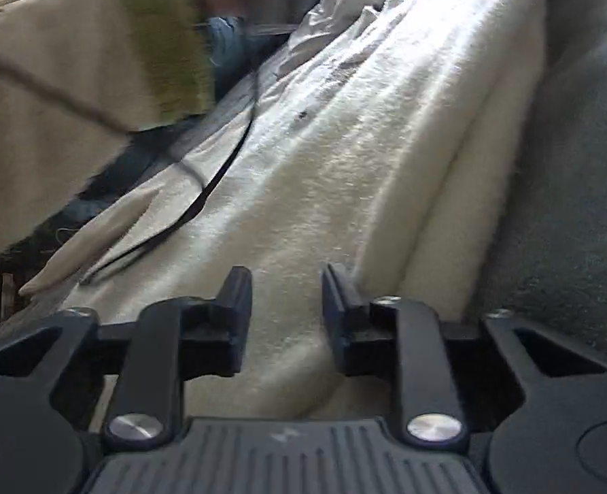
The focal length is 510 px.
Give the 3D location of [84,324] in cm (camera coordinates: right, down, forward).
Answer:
(-3.9, 1.5, 8.4)

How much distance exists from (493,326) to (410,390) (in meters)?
0.023

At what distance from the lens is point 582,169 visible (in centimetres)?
12.0

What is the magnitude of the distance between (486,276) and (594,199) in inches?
1.39

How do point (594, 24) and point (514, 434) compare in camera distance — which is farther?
point (594, 24)

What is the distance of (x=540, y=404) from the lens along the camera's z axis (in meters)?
0.064

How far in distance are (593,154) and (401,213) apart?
0.188 ft

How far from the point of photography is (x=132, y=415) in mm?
65

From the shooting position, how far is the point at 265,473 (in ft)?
0.192

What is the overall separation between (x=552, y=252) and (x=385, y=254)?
0.145ft

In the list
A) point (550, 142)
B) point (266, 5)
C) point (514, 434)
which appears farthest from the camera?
point (266, 5)

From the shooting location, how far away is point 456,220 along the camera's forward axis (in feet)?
0.469

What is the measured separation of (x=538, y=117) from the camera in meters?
0.157

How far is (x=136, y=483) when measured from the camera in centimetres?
5.6

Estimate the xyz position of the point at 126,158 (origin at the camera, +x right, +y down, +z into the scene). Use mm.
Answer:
(-390, -187, 1054)

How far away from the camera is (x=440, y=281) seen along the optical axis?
0.135m

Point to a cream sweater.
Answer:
(344,162)
